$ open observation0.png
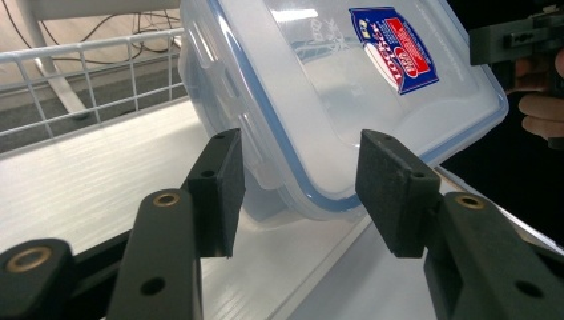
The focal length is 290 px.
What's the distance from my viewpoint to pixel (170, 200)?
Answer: ~2.9 inches
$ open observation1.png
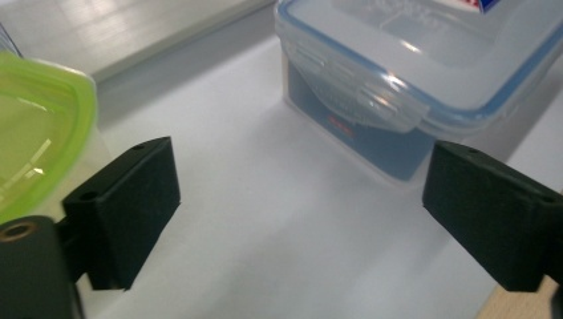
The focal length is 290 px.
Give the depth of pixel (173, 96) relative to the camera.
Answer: ~8.4 inches
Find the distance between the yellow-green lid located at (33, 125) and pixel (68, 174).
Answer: ~1.3 inches
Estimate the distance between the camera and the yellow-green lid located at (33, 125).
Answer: ~4.9 inches
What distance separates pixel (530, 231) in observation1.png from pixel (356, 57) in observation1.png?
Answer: ~3.7 inches
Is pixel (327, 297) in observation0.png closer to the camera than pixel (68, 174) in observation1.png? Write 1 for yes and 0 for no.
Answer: 0
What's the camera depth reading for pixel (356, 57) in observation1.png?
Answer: ~5.2 inches
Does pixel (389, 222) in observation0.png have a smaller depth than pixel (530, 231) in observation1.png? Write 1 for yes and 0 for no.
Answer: 0
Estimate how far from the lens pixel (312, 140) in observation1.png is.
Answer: ~7.6 inches
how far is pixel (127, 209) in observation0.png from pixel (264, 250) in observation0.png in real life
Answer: ~6.9 inches
